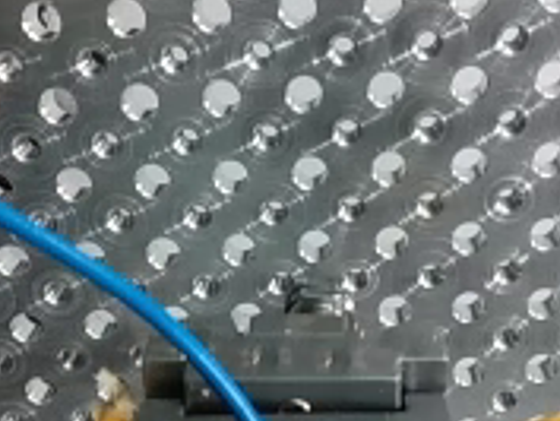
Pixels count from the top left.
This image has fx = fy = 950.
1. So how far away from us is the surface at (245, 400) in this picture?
12.4 cm
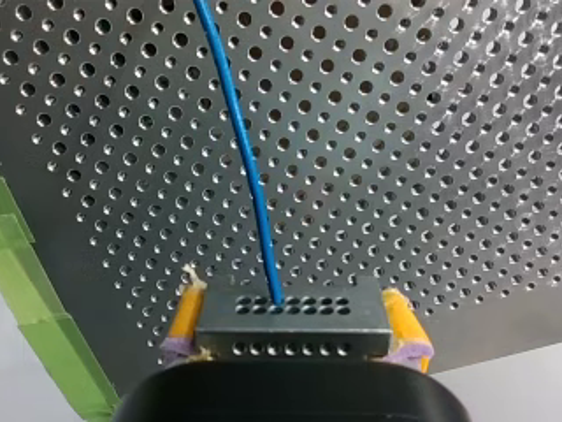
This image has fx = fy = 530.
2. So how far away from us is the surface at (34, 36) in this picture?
31.6 cm
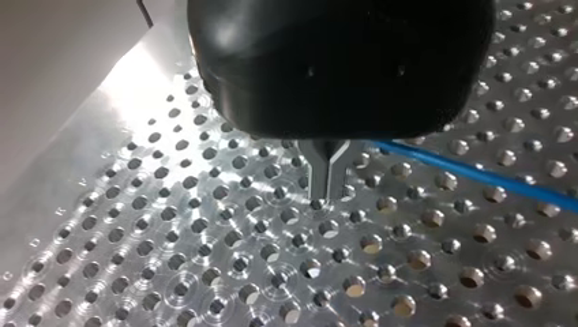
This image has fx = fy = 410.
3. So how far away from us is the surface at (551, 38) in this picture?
22.0 cm
